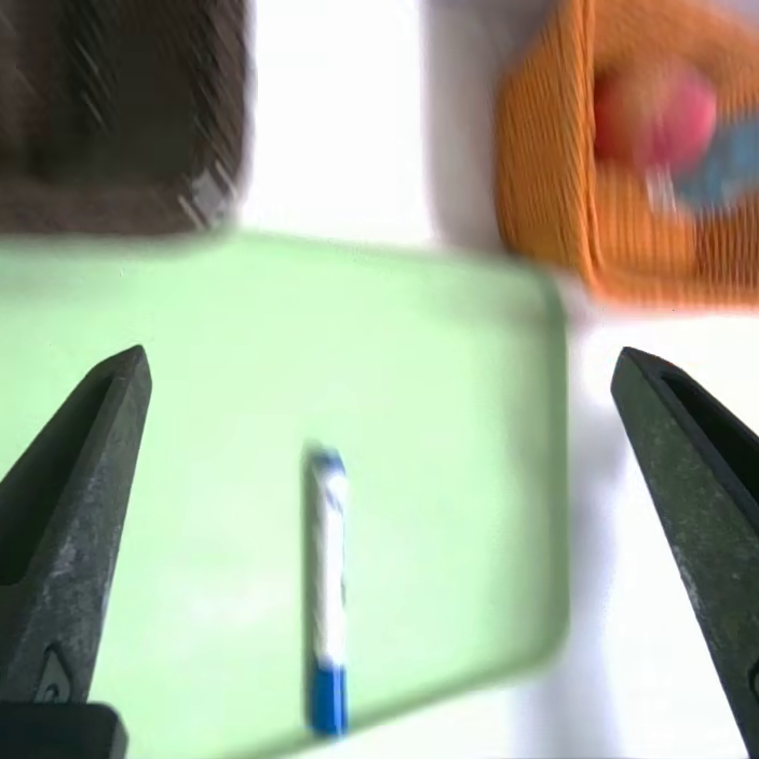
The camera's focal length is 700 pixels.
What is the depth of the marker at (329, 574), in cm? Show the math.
Real span ≈ 14.8 cm
Edge pixels: (328, 735), (330, 450)
Span in the image = √((330 - 328)² + (735 - 450)²) = 285 px
Depth = focal length × real span / span in the image = 700 × 14.8 / 285 = 36.4 cm
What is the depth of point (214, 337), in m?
0.34
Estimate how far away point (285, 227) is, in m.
0.37
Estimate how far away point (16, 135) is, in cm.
28.6
